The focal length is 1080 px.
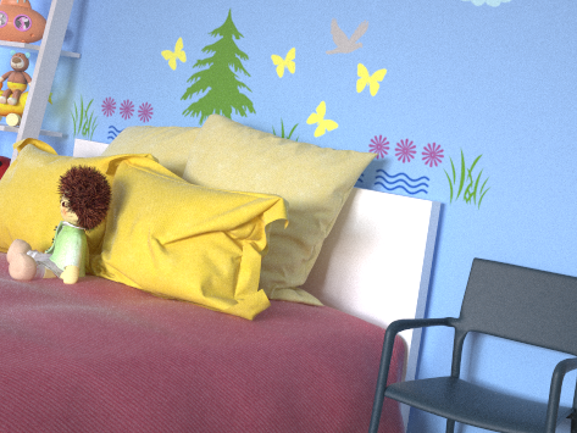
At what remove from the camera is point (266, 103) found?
3591 millimetres

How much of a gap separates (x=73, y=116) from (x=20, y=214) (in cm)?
101

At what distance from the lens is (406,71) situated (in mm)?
3256

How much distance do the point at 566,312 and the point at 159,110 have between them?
5.63 feet

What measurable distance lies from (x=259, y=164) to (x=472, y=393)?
0.91m

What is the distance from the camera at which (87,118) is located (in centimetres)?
413

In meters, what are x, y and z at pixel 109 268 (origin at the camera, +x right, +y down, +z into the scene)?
(-0.48, 0.14, 2.97)

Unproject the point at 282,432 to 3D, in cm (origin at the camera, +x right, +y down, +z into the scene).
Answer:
(-1, 51, 257)

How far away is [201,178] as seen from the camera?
3.23m

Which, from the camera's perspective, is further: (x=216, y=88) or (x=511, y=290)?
(x=216, y=88)

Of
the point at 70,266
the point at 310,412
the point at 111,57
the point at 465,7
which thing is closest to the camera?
the point at 310,412

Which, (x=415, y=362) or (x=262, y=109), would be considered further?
(x=262, y=109)

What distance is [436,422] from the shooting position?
10.4 feet

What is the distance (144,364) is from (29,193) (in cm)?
109

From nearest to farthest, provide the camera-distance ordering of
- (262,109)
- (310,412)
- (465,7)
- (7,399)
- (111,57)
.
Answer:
1. (7,399)
2. (310,412)
3. (465,7)
4. (262,109)
5. (111,57)

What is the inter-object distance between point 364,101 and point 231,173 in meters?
0.49

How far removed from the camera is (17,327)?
230 centimetres

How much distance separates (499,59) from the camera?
306 centimetres

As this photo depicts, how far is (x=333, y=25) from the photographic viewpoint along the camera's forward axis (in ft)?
11.3

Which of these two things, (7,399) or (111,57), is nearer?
(7,399)

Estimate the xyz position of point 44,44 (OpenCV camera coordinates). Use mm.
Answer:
(-883, -626, 3985)

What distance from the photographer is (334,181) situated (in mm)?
3140

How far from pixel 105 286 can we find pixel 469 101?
3.79 feet
